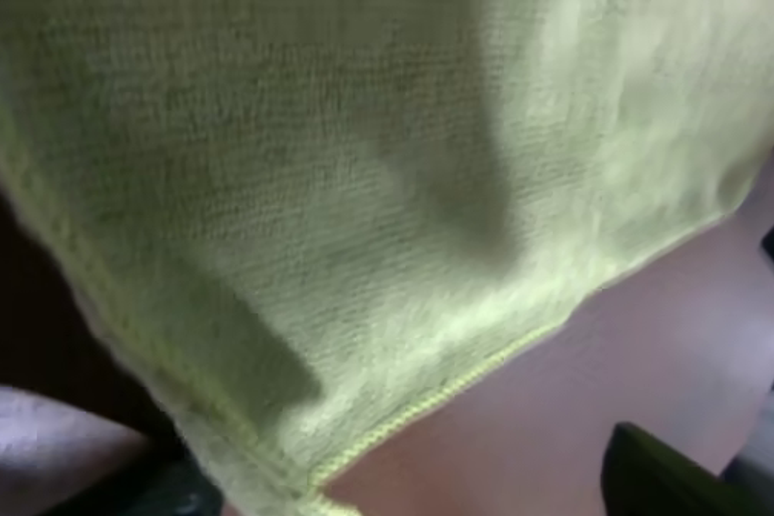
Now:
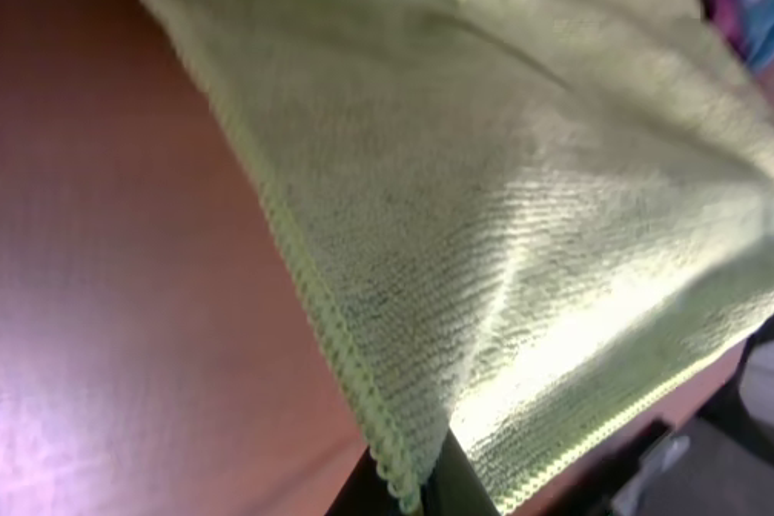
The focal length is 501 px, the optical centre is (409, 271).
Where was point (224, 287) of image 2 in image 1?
out of view
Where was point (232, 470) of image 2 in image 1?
out of view
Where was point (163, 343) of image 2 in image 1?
out of view
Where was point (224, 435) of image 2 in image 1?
out of view
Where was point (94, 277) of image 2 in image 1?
out of view
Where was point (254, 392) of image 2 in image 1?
out of view
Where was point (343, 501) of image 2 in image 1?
on the gripper
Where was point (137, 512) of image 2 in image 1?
out of view
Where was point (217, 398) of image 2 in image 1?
out of view
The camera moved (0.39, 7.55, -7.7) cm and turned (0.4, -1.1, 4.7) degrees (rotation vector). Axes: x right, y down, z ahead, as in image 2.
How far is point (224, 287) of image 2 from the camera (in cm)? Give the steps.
Same point in image 1: out of view, so can't triangulate
Depth ≈ 17.2 cm
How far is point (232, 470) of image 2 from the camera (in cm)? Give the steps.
Same point in image 1: out of view, so can't triangulate
Depth ≈ 20.0 cm
